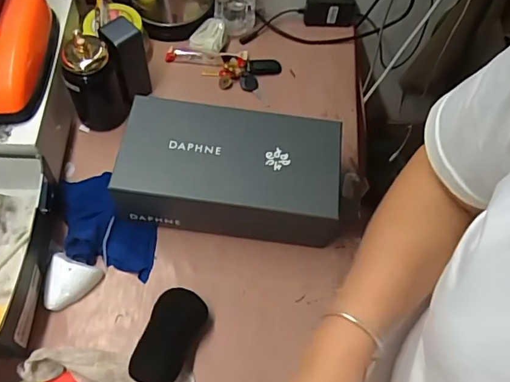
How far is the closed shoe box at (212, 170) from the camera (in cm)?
68.8
